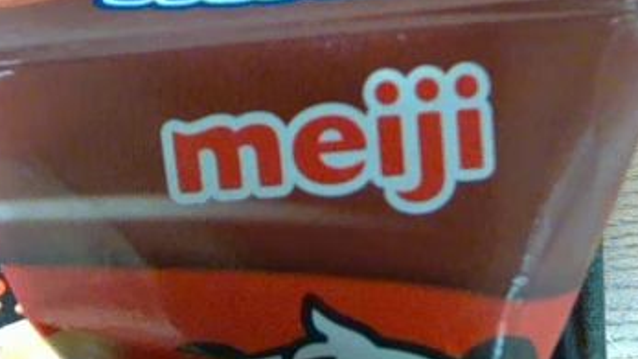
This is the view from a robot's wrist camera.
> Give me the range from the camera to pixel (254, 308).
6.2 centimetres
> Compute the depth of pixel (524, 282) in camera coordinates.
5.8 centimetres
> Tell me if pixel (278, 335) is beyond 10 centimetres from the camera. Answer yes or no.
no
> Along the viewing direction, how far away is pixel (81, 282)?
6.5 centimetres
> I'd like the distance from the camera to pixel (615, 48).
5.2 centimetres
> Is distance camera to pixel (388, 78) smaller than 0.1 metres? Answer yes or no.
yes
